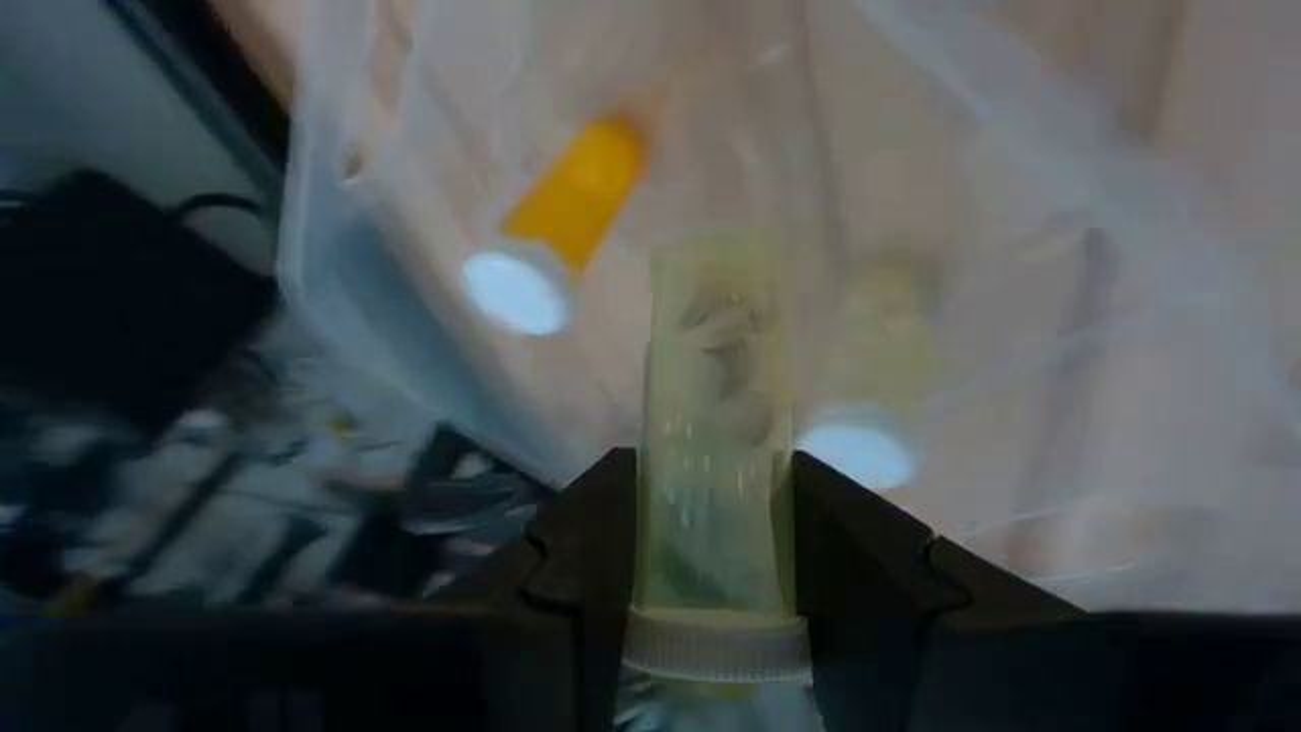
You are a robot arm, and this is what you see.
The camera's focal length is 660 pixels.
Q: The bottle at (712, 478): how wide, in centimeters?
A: about 2.3 centimeters
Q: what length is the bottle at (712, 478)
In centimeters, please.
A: about 6.6 centimeters
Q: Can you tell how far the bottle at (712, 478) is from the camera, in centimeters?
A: about 9.5 centimeters
